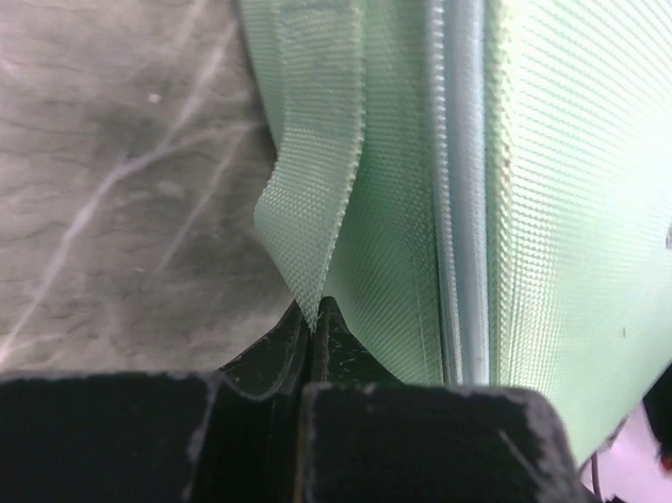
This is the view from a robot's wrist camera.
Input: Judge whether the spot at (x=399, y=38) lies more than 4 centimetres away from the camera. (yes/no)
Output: yes
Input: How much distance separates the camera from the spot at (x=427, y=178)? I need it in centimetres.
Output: 10.2 centimetres
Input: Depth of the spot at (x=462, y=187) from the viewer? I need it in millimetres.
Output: 99 millimetres
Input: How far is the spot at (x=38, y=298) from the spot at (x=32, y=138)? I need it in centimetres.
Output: 5.0 centimetres
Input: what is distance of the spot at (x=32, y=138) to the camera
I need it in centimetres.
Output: 11.5 centimetres
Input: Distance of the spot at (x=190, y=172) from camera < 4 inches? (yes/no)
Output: no
